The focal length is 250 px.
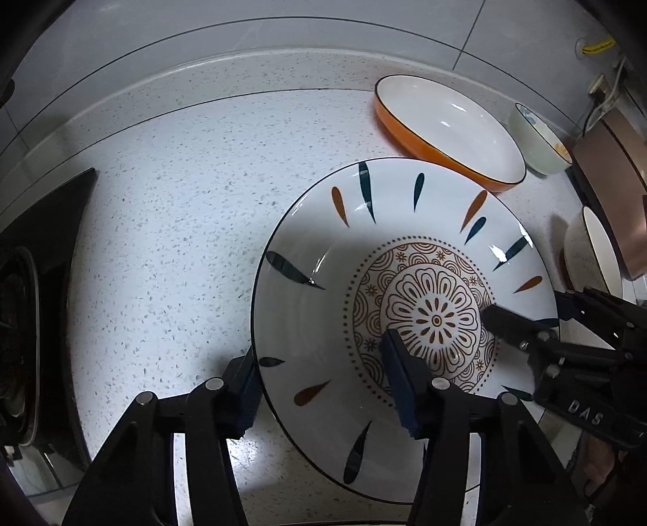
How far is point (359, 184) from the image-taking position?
129mm

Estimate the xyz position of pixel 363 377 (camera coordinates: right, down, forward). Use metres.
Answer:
(0.019, 0.049, 0.110)

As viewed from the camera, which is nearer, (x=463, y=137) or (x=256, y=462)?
(x=256, y=462)

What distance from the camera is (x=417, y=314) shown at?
0.124 m

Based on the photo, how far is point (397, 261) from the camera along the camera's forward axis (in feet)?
0.438

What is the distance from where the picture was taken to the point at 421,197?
13.8 centimetres

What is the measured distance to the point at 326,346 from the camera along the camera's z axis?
0.110 m

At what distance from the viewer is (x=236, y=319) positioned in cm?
12.2

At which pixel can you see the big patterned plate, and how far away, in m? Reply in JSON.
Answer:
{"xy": [404, 316], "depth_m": 0.123}

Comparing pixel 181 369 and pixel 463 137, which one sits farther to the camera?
pixel 463 137

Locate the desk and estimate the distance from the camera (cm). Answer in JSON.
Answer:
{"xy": [162, 243], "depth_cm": 13.4}

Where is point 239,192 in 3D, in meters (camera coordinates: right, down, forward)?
(-0.055, -0.053, 0.152)

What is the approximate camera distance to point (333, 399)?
0.098 m

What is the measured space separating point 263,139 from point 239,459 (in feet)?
0.702

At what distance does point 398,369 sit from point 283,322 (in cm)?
5.0

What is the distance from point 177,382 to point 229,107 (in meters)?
0.232

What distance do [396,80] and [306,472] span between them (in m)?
0.329

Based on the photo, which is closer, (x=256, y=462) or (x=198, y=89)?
(x=256, y=462)

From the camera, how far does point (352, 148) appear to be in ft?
0.576
